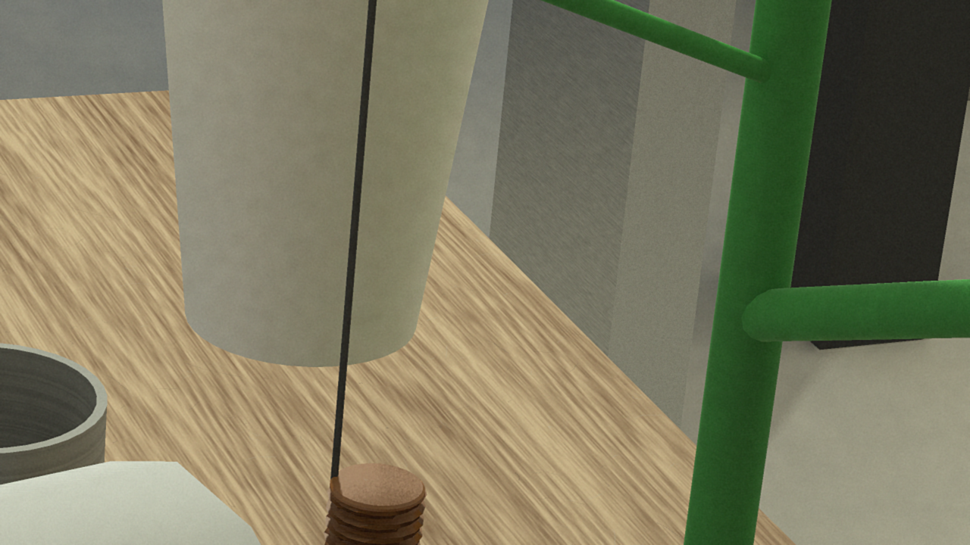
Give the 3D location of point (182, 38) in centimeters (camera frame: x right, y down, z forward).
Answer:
(-7.4, -5.7, 74.2)

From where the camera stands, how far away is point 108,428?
1074mm

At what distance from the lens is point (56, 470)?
840 millimetres

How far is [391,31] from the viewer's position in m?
0.724

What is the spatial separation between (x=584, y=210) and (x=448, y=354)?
108.6 centimetres

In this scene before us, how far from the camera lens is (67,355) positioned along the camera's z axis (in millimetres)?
1125

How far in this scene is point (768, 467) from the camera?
100.20 inches

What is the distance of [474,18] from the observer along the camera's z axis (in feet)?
2.443

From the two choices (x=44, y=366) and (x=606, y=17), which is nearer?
(x=606, y=17)

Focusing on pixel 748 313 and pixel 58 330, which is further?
pixel 58 330

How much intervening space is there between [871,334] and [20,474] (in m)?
0.288

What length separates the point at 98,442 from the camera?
85.6 centimetres

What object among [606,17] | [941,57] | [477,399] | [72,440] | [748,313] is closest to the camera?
[606,17]

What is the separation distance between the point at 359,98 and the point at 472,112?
253.7 centimetres

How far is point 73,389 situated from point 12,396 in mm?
23

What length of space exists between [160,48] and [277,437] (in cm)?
231.8

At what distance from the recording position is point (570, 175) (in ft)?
7.396

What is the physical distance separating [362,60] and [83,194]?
561 millimetres

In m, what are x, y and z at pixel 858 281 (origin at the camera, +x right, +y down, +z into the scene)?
(0.340, 0.008, 2.756)

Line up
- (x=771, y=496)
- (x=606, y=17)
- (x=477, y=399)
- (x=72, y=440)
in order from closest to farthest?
1. (x=606, y=17)
2. (x=72, y=440)
3. (x=477, y=399)
4. (x=771, y=496)

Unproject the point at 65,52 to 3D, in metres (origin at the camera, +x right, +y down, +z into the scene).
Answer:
(-0.459, -0.241, 3.320)

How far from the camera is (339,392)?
0.600 meters
